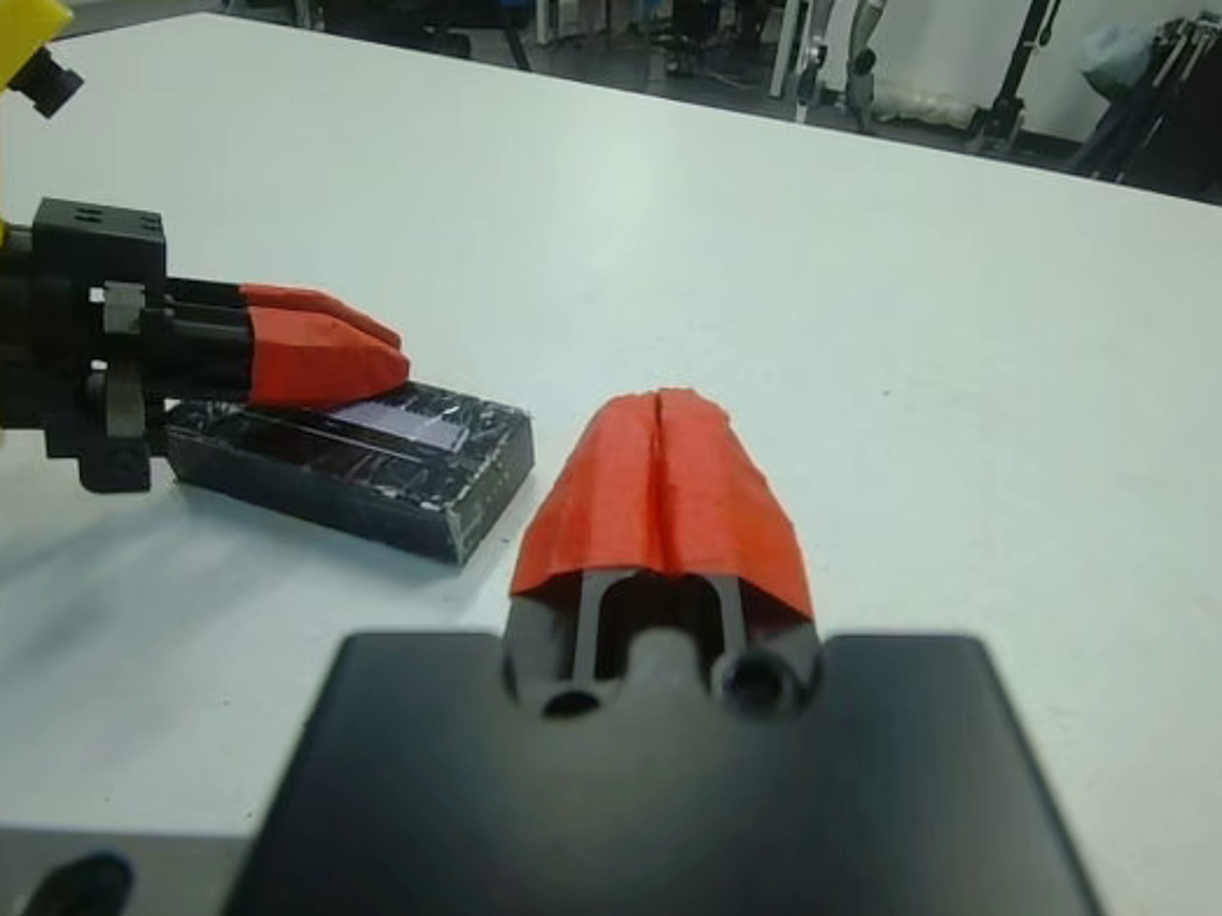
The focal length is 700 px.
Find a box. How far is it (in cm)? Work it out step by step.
Location: (412, 468)
Edge pixels: (182, 403), (511, 493)
Size in pixels = sqrt((511 - 182)^2 + (493 - 403)^2) = 341 px
Physical size: about 11.3 cm
Distance = focal length * physical size / size in pixels = 700 * 11.3 / 341 = 23.2 cm
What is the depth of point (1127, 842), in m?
0.17
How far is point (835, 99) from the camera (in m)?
3.01
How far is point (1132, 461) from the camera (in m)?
0.29
